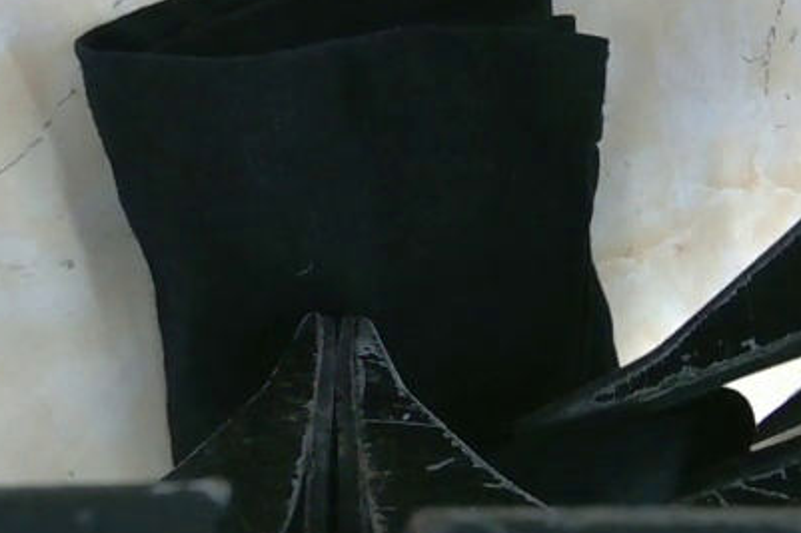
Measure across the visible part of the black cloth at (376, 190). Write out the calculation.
Actual size ≈ 8.7 cm
Edges: (142, 247), (598, 136)
Apparent size = sqrt((598 - 142)^2 + (247 - 136)^2) = 469 px
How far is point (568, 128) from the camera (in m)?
0.160
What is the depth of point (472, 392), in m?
0.161
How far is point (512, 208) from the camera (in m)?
0.158
